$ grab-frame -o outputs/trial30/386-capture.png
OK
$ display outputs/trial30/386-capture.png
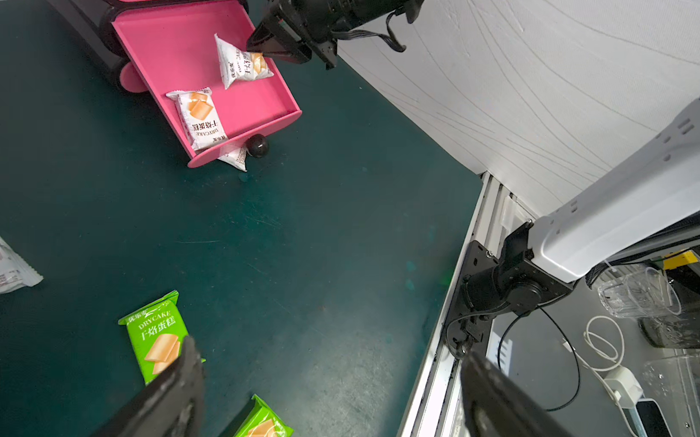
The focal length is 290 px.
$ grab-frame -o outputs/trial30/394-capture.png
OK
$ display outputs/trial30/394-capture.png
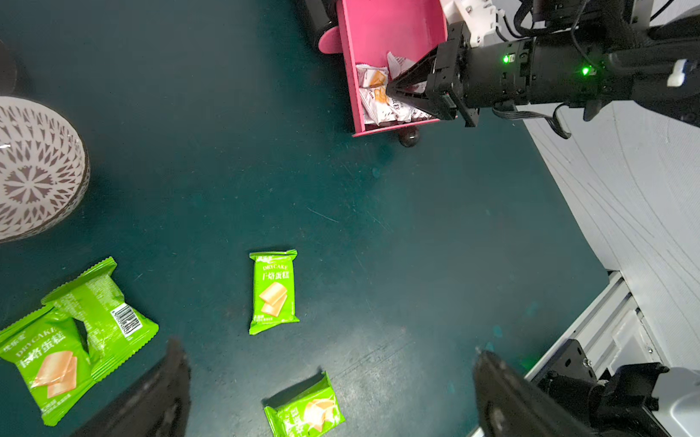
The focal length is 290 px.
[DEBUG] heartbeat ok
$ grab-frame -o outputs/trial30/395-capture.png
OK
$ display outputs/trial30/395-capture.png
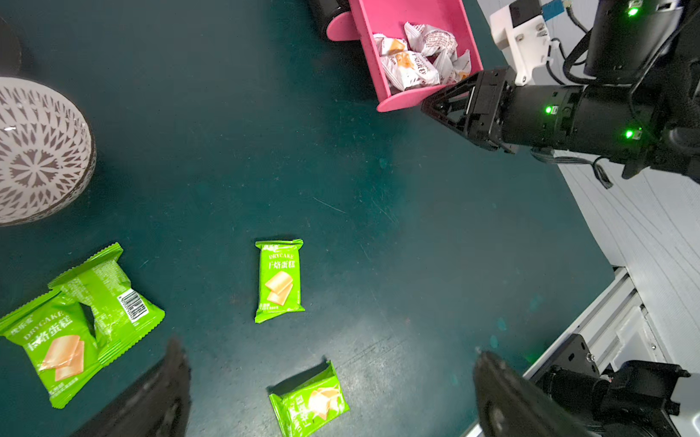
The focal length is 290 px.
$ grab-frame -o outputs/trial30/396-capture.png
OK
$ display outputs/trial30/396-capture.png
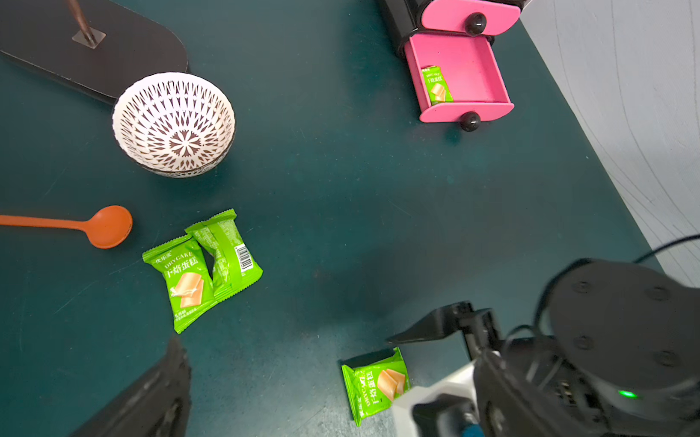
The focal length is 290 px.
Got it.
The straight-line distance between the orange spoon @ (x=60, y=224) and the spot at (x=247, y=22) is 346 millimeters.
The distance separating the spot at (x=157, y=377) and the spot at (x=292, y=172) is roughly 305 millimeters.
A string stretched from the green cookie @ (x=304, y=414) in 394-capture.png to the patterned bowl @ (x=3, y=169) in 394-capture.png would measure 346 millimeters.
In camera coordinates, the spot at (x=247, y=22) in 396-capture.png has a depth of 413 millimeters.
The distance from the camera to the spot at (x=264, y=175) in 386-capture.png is 403 millimeters.
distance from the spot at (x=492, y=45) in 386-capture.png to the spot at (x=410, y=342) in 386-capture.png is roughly 484 millimeters
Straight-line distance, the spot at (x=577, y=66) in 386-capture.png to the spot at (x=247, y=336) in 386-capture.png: 615 millimeters.
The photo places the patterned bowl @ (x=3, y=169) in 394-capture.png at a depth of 234 millimeters.
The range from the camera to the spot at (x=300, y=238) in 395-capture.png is 338 millimeters.
